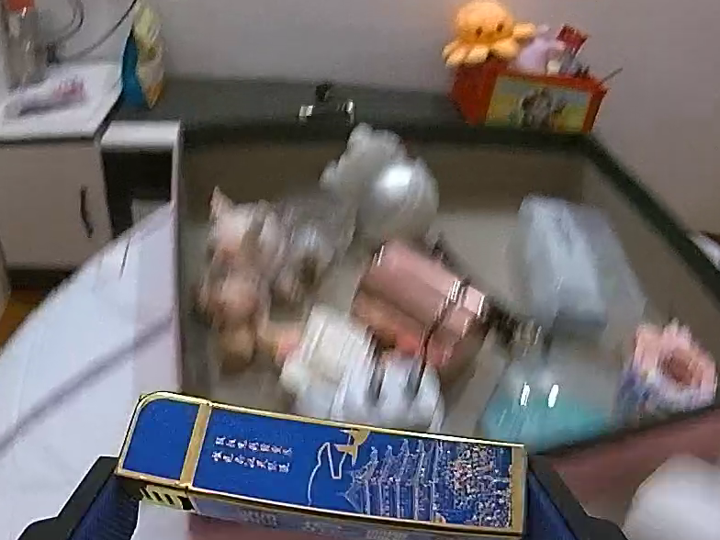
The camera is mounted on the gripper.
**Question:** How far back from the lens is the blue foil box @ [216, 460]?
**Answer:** 0.10 meters

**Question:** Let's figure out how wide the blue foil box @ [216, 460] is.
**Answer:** 0.02 meters

